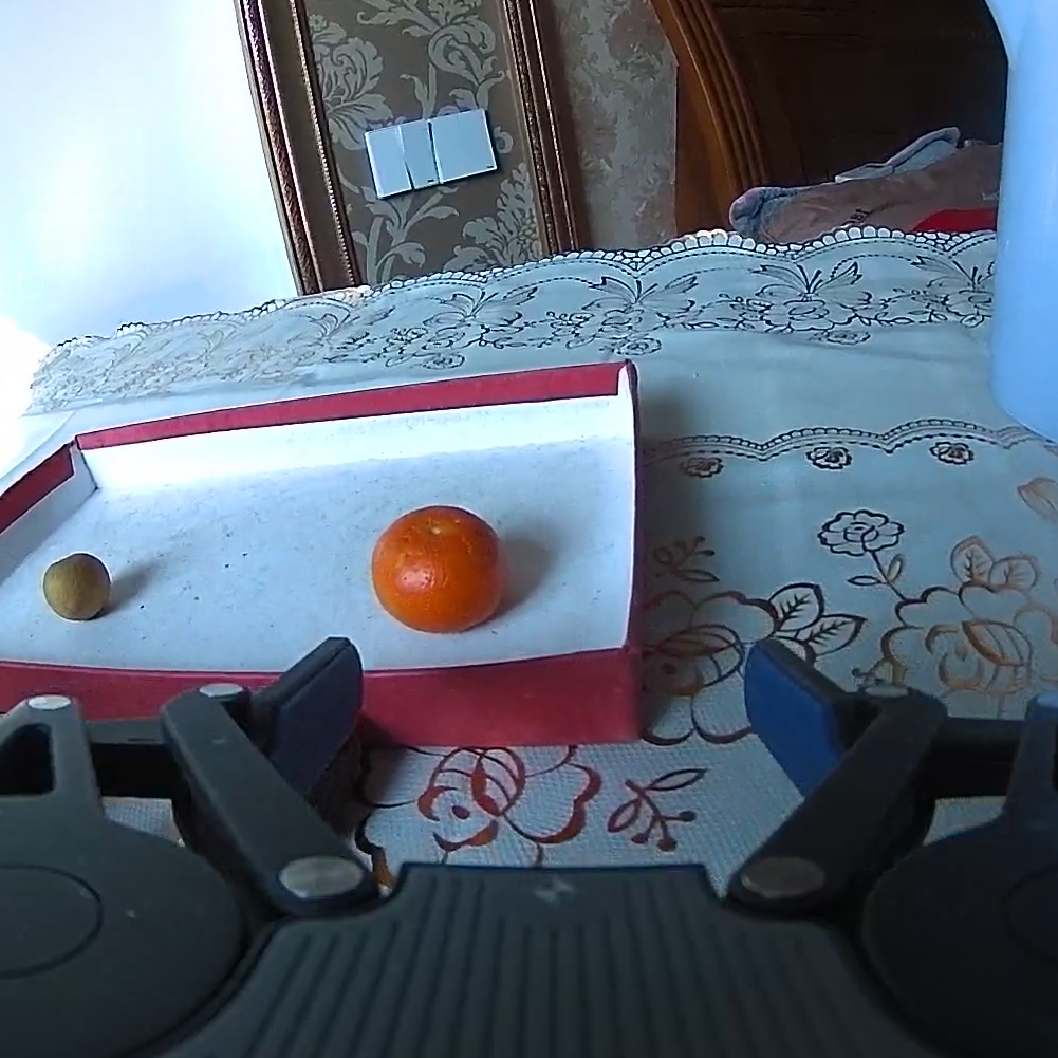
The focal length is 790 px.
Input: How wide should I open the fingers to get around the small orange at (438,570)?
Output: Somewhere near 42 mm.
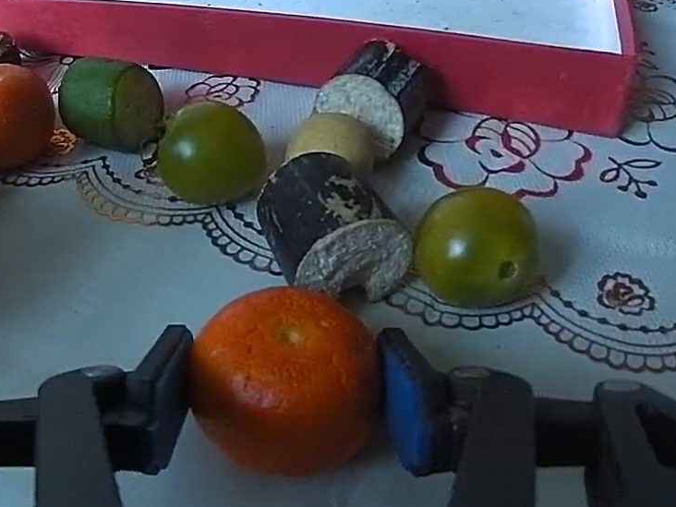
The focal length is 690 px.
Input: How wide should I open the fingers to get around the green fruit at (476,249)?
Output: Somewhere near 33 mm.
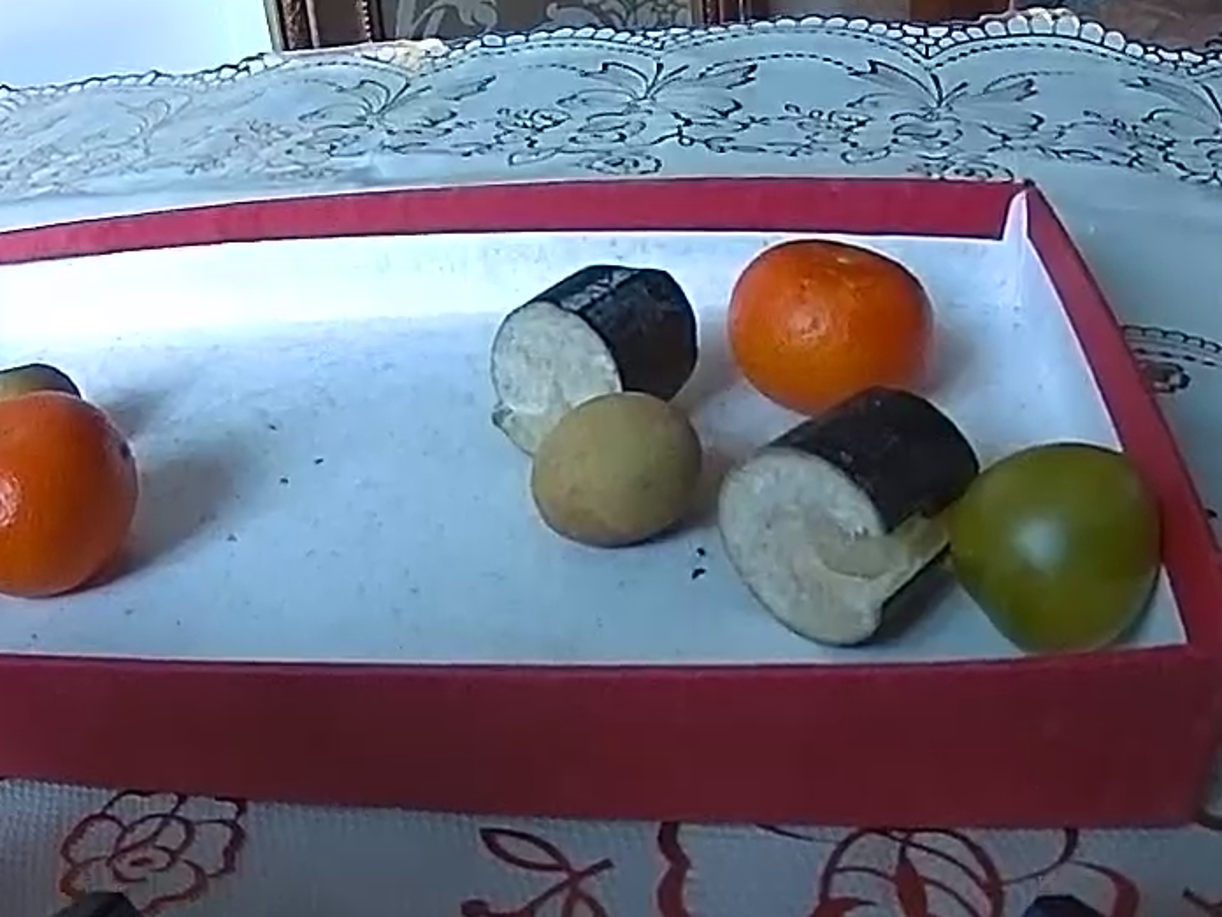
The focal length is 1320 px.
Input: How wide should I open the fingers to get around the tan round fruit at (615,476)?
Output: Somewhere near 30 mm.
